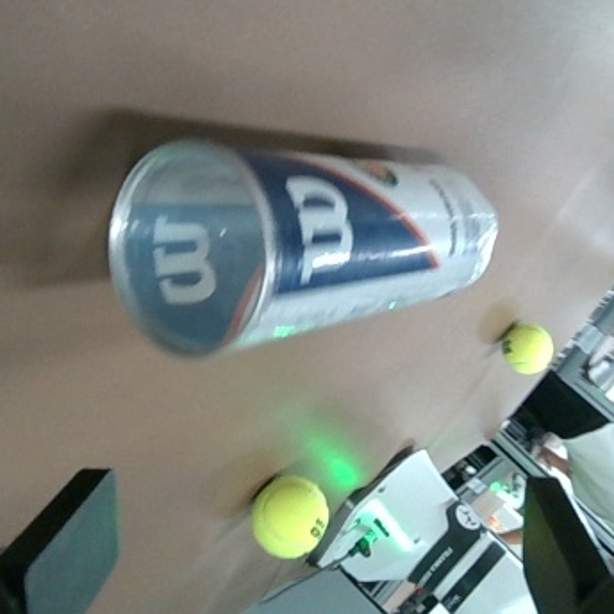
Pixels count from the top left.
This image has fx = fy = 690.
jaw tips to the can forward along the tool axis: 7.9 centimetres
the can side relative to gripper (left/right): left
the can offset above or below gripper aim (wrist camera): 5.8 centimetres up
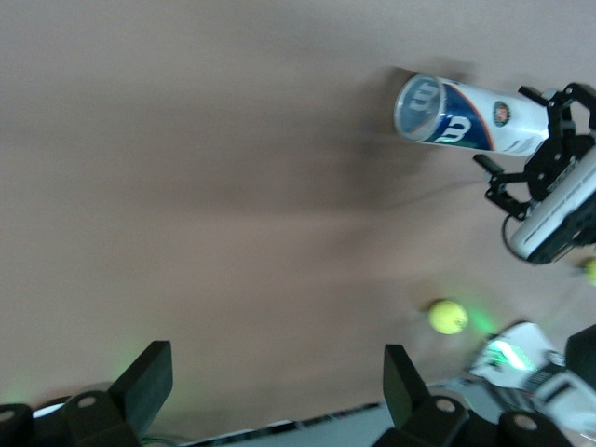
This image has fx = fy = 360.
jaw tips to the can at (438, 111) forward along the tool axis: 22.4 centimetres
the can at (438, 111) side relative to gripper (left/right): right
the can at (438, 111) offset above or below gripper aim (wrist camera): 16.4 centimetres up
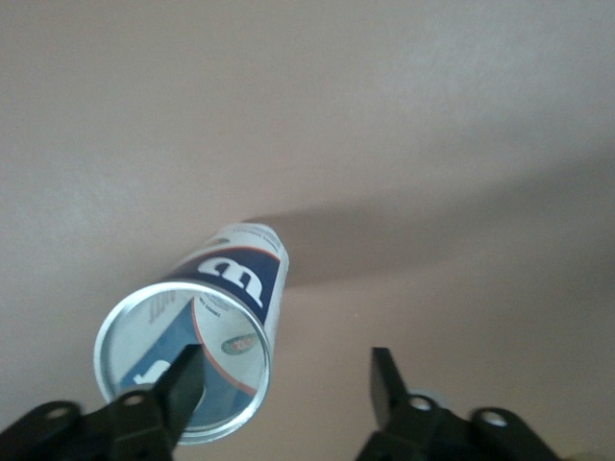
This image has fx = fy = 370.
the can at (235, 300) side relative to gripper (left/right): left
the can offset above or below gripper aim (wrist camera): 3.5 centimetres up
